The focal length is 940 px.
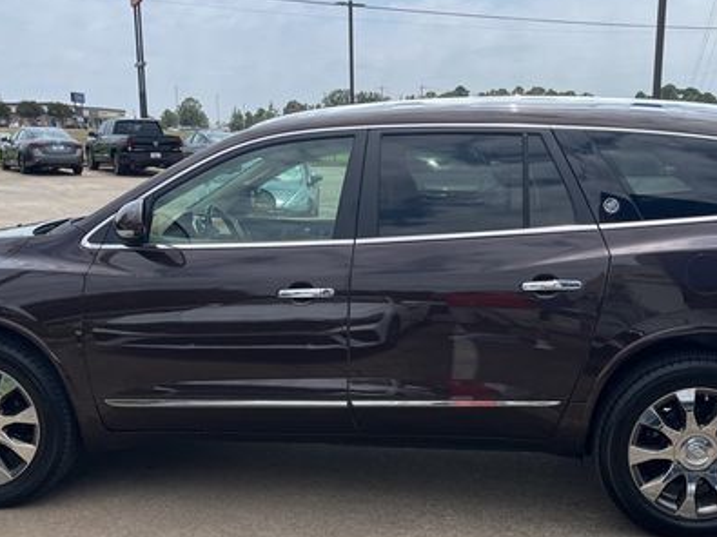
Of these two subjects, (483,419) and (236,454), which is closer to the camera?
(483,419)

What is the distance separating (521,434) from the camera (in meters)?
3.98

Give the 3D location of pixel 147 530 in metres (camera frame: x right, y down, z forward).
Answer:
(-0.91, 1.14, 4.07)

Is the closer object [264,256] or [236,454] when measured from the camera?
[264,256]

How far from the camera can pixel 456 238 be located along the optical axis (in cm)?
397

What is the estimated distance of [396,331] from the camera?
3.95 meters

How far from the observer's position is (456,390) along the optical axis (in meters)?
3.95

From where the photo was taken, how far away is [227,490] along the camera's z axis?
4486 millimetres

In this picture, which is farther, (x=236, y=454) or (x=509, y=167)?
(x=236, y=454)

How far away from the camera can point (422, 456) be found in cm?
492

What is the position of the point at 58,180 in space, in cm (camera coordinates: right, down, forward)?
(-843, -247, 2697)

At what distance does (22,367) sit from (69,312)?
1.10ft

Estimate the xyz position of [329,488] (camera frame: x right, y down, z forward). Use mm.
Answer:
(-139, 1060, 4482)

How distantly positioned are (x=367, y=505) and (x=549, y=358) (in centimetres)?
112

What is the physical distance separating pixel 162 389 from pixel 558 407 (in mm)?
1726

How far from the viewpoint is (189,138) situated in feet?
93.6

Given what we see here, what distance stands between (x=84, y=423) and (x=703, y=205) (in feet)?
9.44

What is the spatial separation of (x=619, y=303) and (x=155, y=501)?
90.6 inches

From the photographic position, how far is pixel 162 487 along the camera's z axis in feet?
14.9

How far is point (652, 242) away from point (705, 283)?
27 cm

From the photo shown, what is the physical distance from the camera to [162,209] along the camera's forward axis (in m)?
4.23
